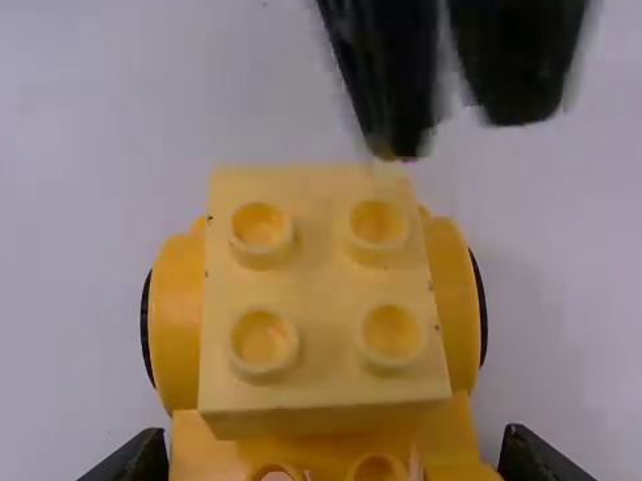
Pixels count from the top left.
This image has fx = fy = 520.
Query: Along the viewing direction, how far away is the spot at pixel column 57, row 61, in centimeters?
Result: 16.7 centimeters
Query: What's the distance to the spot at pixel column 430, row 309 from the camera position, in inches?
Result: 3.0 inches
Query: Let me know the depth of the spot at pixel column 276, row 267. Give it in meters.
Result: 0.078 meters
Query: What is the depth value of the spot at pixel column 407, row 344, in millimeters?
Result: 73 millimeters
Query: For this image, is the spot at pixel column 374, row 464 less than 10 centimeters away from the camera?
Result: yep
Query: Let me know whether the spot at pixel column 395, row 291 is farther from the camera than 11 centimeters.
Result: nope
